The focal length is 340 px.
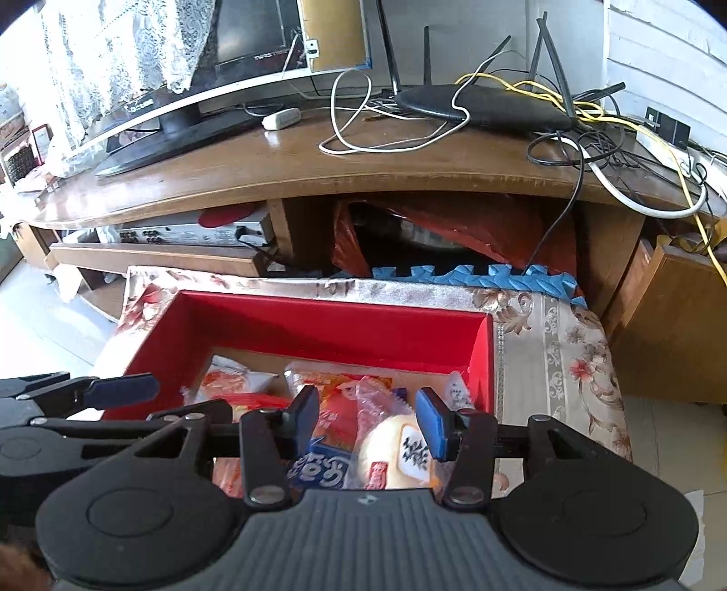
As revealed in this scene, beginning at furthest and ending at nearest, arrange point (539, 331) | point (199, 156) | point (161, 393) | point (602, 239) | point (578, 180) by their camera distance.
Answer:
point (199, 156) → point (602, 239) → point (539, 331) → point (161, 393) → point (578, 180)

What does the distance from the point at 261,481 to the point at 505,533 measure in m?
0.05

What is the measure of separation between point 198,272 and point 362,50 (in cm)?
36.6

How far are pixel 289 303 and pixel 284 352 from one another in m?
0.06

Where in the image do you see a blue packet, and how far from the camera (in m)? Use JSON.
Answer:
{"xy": [320, 465], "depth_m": 0.198}

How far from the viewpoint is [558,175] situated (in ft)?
0.83

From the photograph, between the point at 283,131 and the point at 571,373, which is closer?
the point at 571,373

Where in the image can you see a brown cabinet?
(673,318)

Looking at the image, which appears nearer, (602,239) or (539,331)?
(539,331)

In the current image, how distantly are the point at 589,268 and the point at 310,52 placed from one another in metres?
0.50

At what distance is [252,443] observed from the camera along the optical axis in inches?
2.96

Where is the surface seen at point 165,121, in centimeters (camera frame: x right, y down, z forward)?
(-44.8, -43.4, 56.4)

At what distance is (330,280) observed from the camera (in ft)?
1.14

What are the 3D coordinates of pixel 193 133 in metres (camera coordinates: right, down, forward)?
(-0.317, -0.336, 0.497)

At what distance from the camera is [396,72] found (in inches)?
16.00

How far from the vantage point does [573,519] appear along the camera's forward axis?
0.04 metres

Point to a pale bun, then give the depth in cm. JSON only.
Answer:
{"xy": [391, 447], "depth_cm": 18.2}

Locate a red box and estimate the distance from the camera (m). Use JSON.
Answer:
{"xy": [318, 325], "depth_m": 0.276}

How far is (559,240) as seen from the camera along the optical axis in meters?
0.41

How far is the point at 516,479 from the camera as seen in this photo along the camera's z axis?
8.28 inches

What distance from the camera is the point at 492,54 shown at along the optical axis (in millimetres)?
411
